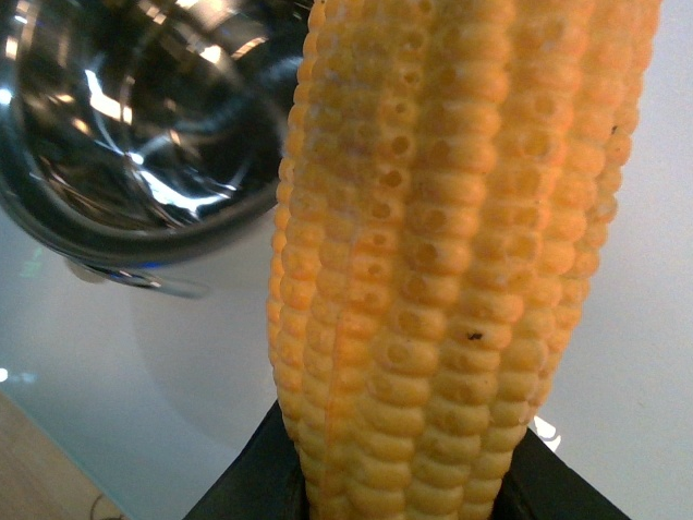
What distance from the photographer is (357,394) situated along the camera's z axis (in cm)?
6.1

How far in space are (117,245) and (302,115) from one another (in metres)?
0.17

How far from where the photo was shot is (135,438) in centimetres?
31.9

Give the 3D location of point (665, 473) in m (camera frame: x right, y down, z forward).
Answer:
(0.174, 0.117, 0.233)

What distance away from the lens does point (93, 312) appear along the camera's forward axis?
1.128 ft

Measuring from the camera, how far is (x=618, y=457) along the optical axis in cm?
24.0

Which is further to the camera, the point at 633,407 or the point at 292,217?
the point at 633,407

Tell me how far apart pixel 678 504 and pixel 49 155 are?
1.295 feet

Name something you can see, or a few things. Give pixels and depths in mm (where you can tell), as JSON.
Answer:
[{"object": "pot", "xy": [140, 130]}, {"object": "corn", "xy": [456, 249], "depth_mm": 56}]

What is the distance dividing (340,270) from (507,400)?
29mm

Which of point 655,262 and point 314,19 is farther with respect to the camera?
point 655,262

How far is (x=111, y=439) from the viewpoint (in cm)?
32.5

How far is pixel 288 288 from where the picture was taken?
0.07 meters

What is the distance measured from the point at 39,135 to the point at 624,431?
0.37 m

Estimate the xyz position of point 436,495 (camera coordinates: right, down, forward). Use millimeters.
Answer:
(13, 33, 61)

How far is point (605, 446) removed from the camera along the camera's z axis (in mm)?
243

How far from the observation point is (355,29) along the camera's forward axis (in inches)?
2.39

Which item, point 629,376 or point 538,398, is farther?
point 629,376
